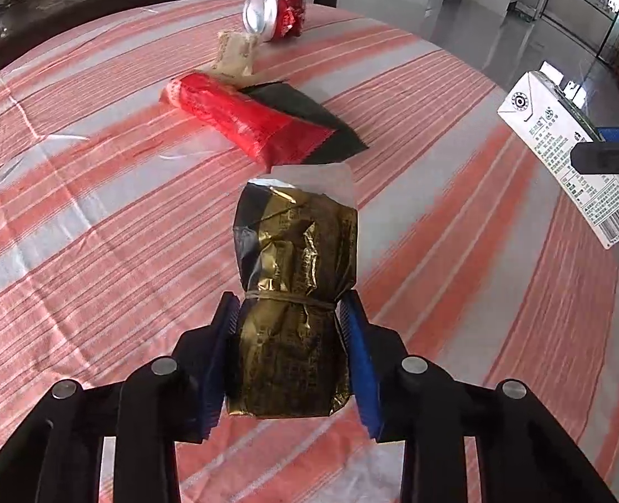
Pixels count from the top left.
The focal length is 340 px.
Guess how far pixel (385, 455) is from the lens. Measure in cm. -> 12.3 cm
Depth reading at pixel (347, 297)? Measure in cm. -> 11.1 cm
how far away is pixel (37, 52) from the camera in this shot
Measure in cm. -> 25.5 cm
